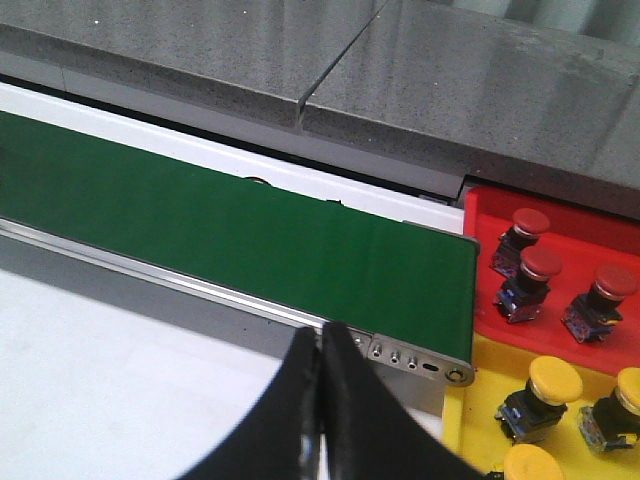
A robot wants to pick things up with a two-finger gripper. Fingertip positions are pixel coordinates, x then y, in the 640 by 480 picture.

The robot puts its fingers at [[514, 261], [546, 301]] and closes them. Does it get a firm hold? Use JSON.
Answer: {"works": true}

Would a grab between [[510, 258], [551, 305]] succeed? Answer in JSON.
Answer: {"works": true}

